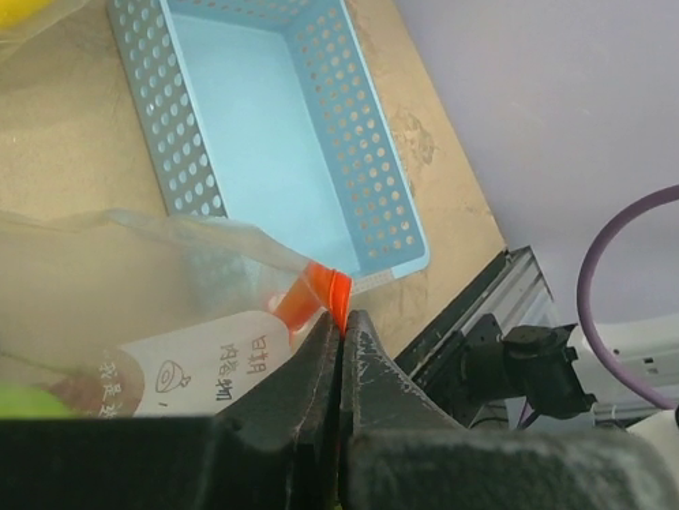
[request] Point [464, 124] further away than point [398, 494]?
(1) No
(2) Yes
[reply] (2) Yes
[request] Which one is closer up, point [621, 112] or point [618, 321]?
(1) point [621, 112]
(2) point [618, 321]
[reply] (1) point [621, 112]
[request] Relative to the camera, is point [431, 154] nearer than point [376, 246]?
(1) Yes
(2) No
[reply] (2) No
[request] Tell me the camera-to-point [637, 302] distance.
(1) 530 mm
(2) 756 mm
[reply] (2) 756 mm
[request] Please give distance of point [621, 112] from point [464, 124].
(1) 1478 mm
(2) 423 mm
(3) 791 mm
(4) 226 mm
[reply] (4) 226 mm
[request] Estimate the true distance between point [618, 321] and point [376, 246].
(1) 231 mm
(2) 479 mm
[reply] (2) 479 mm
